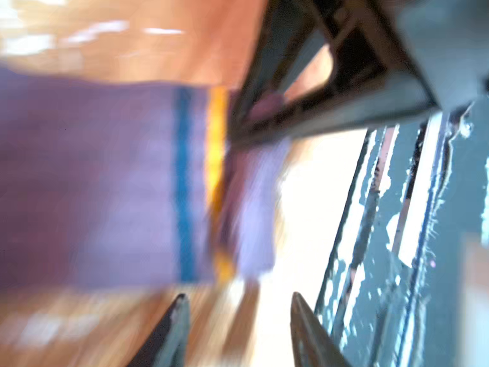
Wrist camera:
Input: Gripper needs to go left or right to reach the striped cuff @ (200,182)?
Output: Pretty sure it's left.
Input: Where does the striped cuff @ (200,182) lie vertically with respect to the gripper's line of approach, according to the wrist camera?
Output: Around 3.5 cm up, I think.
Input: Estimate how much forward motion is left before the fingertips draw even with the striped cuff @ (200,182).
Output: 4.4 cm.
